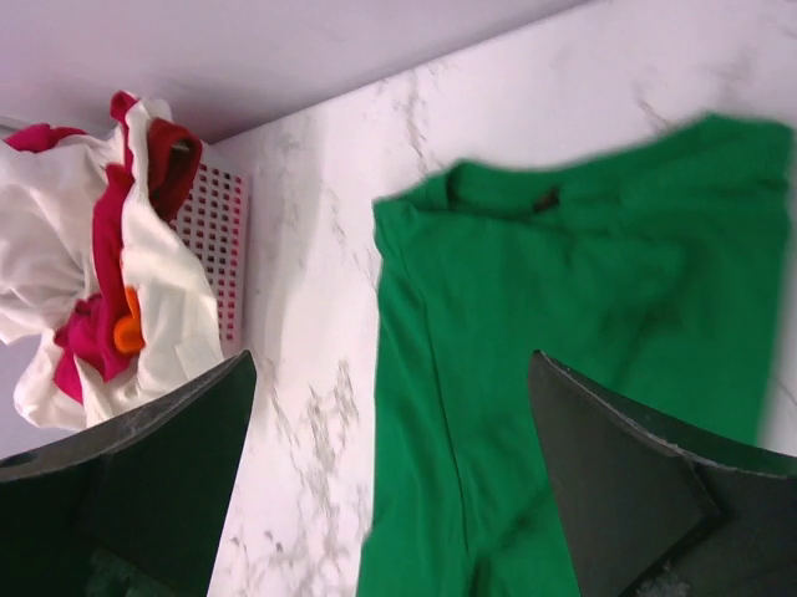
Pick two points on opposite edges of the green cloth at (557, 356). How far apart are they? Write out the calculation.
True size ≈ 22.0 cm
Endpoints: (379, 349), (770, 365)
Size in the image = √((770 - 379)² + (365 - 349)²) = 391 px
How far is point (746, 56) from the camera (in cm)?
21.2
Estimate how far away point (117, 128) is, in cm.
41.1
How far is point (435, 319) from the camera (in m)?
0.314
